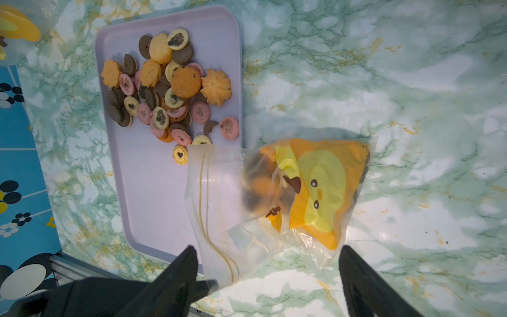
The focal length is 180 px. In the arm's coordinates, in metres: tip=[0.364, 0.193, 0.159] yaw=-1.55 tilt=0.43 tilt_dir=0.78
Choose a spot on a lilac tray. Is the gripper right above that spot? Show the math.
Lilac tray: at (154, 191)
Spot straight below the gripper: (290, 195)
Gap right in the image ≈ -0.254 m
Gap up in the image ≈ -0.048 m (as if seen from straight overhead; perspective puts the point's pixel above the landing spot)
Image right, in the arm's axes = (cos(yaw), sin(yaw)) = (cos(-1.55), sin(-1.55)) = (0.021, -1.000)
Image up, in the arm's axes = (-sin(yaw), cos(yaw)) = (1.000, 0.021)
Move = gap right · image right + gap up · image up = -0.254 · (0.021, -1.000) + (-0.048) · (1.000, 0.021) = (-0.053, 0.253) m
Goal = tip + move = (0.364, 0.193) + (-0.053, 0.253) = (0.311, 0.446) m
Length of the move = √((-0.053)² + 0.253²) = 0.258 m
Lined up (within 0.02 m)? 0.258 ≥ 0.02, so no
